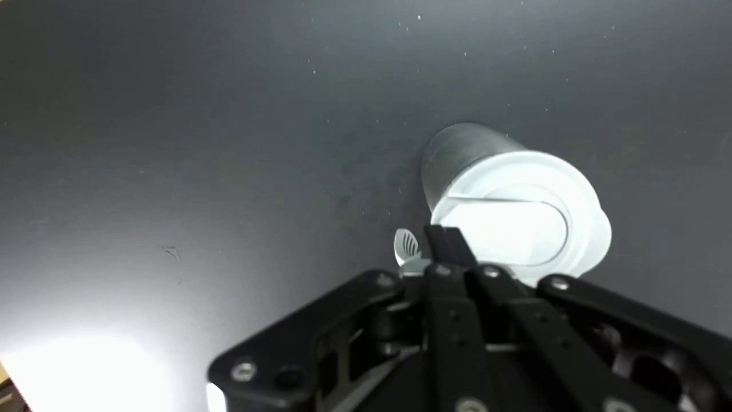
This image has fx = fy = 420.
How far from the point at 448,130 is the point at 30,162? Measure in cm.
approx. 49.7 centimetres
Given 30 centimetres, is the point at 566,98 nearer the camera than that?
no
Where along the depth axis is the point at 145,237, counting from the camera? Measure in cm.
approx. 51.7 centimetres
